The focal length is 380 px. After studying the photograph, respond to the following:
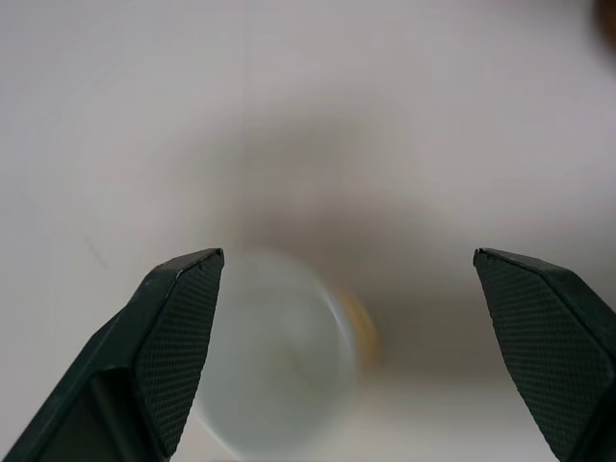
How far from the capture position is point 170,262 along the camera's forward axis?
87 mm

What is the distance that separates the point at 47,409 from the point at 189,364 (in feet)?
0.09

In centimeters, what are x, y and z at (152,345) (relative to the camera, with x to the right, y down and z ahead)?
(-2.6, 1.9, 6.3)

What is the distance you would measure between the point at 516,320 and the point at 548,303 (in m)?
0.01

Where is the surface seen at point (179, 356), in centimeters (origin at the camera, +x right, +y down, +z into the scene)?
(-2.5, 2.4, 7.3)

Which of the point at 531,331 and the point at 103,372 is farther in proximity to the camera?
the point at 531,331

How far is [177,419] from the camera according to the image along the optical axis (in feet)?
0.24

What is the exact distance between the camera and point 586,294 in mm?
70

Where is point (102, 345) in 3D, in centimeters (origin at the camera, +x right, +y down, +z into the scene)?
(-3.3, 1.8, 6.1)

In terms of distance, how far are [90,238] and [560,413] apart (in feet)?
1.11

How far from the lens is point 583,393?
6.4cm

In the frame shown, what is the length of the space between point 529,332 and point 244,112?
0.24 metres

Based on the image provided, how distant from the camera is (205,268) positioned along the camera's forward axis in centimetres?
9.1

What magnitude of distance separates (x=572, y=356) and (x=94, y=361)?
8.0 cm

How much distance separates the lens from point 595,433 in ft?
0.20

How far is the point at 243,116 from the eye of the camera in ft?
0.88

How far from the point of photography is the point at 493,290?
0.10 metres

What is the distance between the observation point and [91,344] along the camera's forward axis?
0.06 metres
